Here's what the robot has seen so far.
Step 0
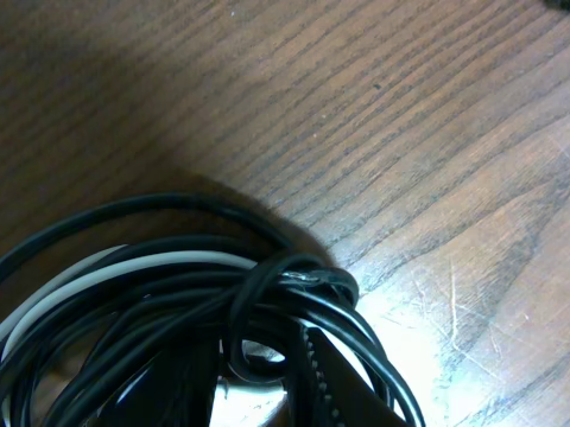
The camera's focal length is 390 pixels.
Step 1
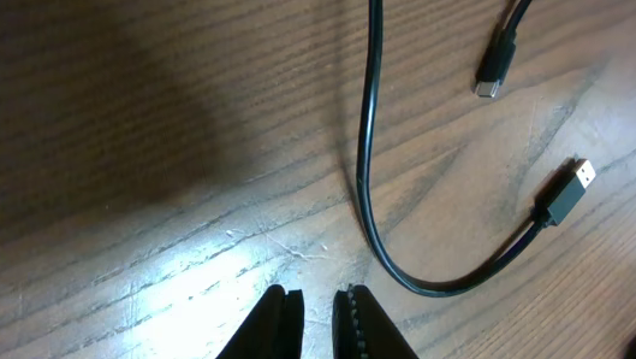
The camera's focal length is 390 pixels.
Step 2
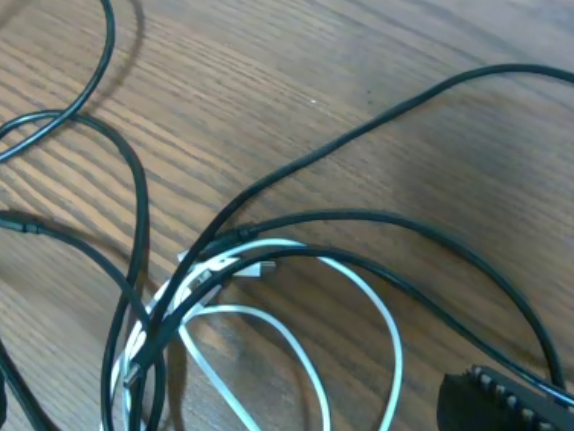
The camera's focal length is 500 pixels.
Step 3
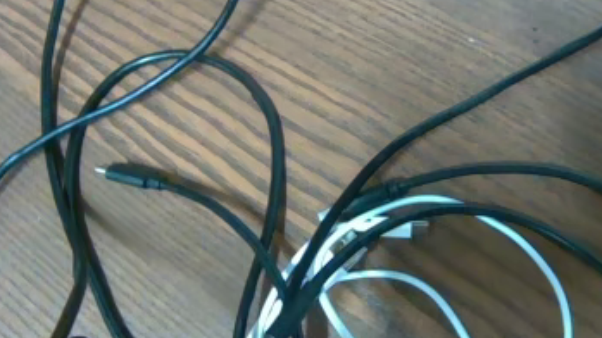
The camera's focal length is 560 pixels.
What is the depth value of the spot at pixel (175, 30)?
296 mm
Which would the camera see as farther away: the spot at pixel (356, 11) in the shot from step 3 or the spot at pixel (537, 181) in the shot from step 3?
the spot at pixel (356, 11) in the shot from step 3
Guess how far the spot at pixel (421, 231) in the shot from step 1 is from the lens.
174 mm
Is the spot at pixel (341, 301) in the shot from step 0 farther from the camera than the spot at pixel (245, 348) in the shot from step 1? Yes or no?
yes
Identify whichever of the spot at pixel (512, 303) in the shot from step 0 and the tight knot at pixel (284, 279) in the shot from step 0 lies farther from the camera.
the spot at pixel (512, 303) in the shot from step 0
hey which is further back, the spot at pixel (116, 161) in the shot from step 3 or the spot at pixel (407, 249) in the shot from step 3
the spot at pixel (116, 161) in the shot from step 3
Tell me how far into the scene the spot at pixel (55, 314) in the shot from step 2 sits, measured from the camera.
226 mm
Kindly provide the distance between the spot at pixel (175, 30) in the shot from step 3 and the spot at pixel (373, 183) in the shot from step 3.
133 mm
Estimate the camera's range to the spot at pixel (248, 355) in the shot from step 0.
114 mm
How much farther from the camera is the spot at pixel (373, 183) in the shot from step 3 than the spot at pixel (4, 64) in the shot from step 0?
149 mm
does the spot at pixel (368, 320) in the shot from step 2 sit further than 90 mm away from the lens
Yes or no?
yes
